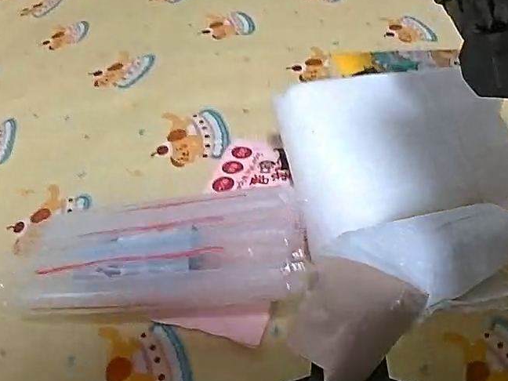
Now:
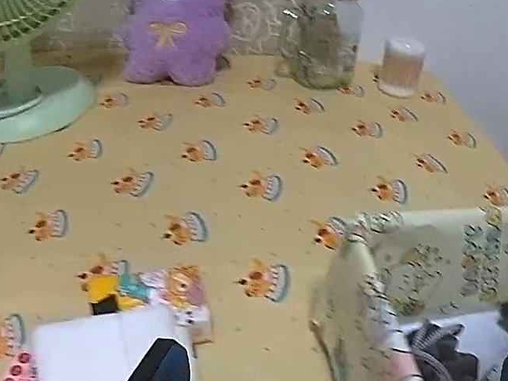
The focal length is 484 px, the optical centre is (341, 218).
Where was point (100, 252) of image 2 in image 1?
[312, 46]
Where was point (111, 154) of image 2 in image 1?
out of view
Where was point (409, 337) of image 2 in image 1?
out of view
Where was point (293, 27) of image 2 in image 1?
out of view
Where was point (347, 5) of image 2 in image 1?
out of view
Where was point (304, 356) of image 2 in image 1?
out of view
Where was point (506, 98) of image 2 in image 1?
out of view
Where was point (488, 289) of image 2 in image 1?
out of view
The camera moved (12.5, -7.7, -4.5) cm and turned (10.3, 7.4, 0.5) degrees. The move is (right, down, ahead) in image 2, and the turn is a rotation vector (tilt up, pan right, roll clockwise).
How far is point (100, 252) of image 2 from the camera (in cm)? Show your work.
In image 1: (312, 46)
Lens distortion: too large to triangulate
Depth by eye ≈ 32.9 cm
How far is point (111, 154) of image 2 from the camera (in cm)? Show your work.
In image 1: out of view, so can't triangulate
Depth by eye ≈ 42.9 cm
